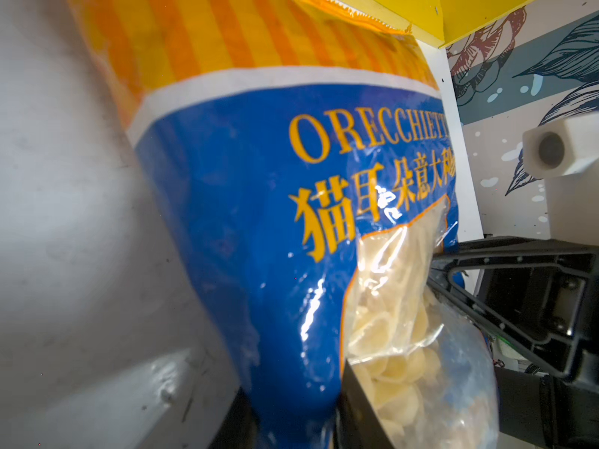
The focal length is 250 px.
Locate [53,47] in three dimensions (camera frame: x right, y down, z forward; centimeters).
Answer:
(-6.9, -4.6, 6.9)

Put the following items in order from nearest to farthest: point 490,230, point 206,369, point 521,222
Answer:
point 206,369, point 521,222, point 490,230

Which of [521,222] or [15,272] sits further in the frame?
[521,222]

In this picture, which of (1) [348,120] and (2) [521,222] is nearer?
(1) [348,120]

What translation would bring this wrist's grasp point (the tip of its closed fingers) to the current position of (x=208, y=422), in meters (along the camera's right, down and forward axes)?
(-0.033, 0.021, 0.001)

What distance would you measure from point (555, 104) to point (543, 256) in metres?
0.415

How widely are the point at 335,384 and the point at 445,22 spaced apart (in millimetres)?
455

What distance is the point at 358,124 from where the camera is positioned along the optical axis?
75 mm

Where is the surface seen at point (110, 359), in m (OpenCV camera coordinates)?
(-0.057, 0.038, 0.077)

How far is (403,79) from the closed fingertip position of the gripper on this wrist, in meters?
0.110

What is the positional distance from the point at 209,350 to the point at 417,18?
0.352 metres

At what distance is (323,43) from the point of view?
7.2 cm

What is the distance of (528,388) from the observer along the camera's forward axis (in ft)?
0.874

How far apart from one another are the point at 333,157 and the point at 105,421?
98mm

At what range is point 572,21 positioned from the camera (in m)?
0.350

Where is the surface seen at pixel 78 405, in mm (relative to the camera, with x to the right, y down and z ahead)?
(-62, 47, 71)

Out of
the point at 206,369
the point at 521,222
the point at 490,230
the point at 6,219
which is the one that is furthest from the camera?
the point at 490,230

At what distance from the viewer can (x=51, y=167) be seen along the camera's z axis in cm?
6.7

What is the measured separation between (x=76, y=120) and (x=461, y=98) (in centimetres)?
57.1

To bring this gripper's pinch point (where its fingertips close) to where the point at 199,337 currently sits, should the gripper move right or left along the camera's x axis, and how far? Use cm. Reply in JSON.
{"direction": "left", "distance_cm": 3.7}

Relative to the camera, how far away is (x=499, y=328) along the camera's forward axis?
0.479 ft

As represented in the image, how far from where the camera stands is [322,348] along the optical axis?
6.4 cm

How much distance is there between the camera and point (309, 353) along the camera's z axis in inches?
2.44

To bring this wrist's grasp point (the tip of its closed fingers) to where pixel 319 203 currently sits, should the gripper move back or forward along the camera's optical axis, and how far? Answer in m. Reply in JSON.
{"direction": "back", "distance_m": 0.030}

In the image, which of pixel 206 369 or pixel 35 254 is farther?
pixel 206 369

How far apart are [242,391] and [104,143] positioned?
7.9 centimetres

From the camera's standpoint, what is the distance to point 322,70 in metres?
0.069
